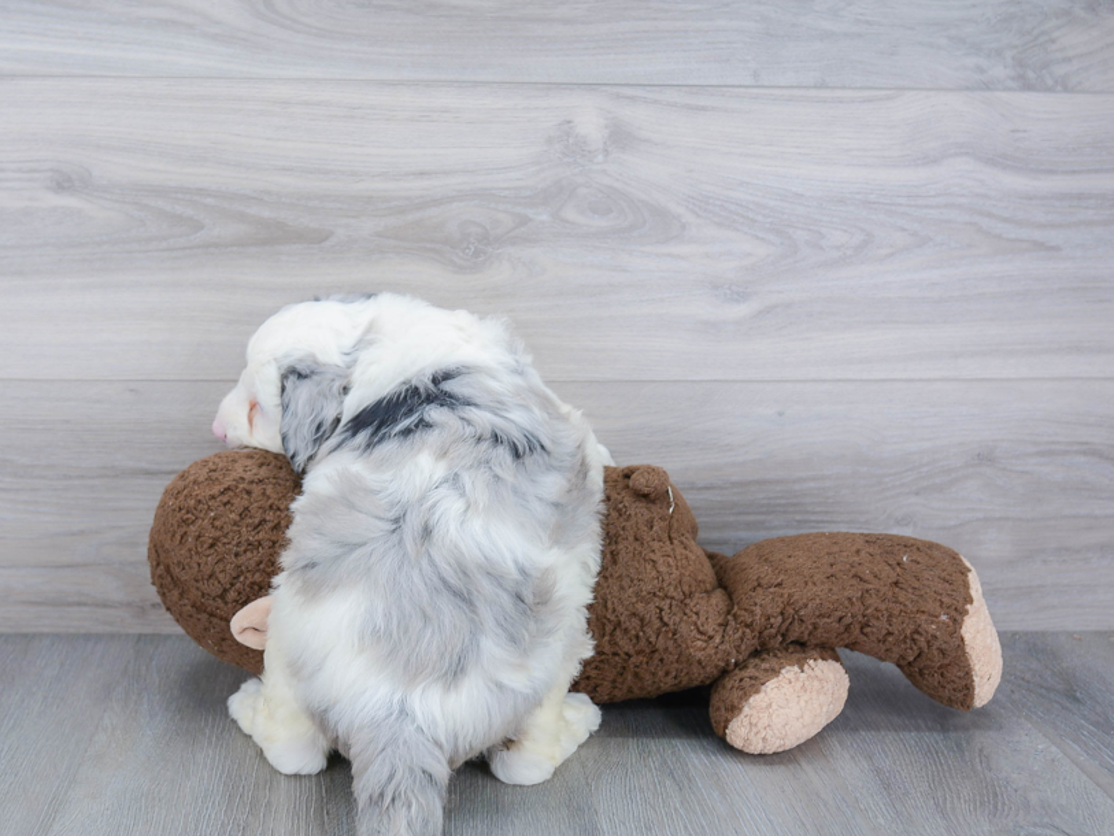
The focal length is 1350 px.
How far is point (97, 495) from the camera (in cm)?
90.2
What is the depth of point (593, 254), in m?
0.865
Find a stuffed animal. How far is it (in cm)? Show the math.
Pixel: (636, 600)
Edge pixels: (150, 539), (999, 648)
Size in the image = √((999 − 150)² + (648 − 539)²) = 856 px
Actual size ≈ 50.0 cm
Distance = focal length × actual size / size in the image = 1350 × 50.0 / 856 = 78.9 cm
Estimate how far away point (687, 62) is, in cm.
84.5
